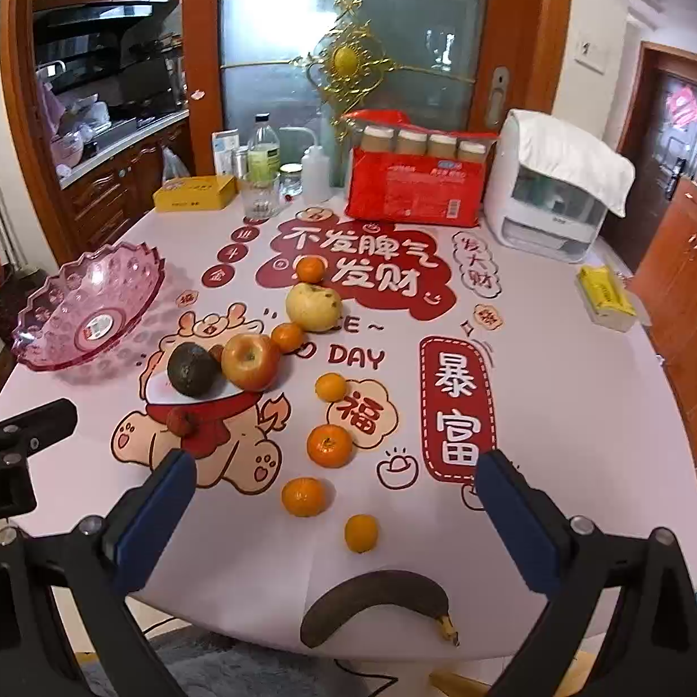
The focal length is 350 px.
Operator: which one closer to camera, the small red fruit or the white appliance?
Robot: the small red fruit
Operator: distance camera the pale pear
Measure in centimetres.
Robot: 41.7cm
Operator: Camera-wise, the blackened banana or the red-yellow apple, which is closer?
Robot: the blackened banana
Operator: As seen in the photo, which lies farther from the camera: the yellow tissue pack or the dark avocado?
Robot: the yellow tissue pack
